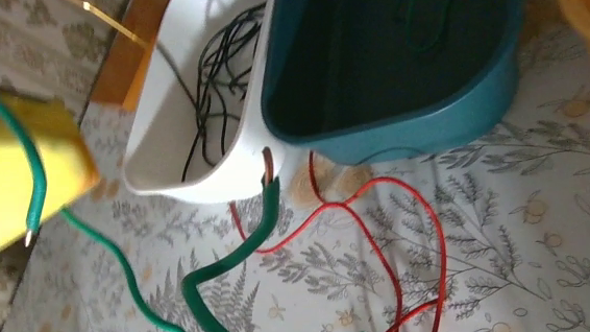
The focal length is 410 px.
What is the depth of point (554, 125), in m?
0.23
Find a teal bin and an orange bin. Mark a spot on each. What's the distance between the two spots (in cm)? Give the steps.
Teal bin: at (387, 69), depth ≈ 30.4 cm
Orange bin: at (588, 6), depth ≈ 18.4 cm
Offset in the image plane ≈ 7.1 cm
Depth offset = 30.4 − 18.4 = 12.0 cm
Total distance = √(offset in the image plane² + depth offset²) = √(7.1² + 12.0²) = 13.9 cm
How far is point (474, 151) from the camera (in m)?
0.25
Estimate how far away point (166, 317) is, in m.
0.38
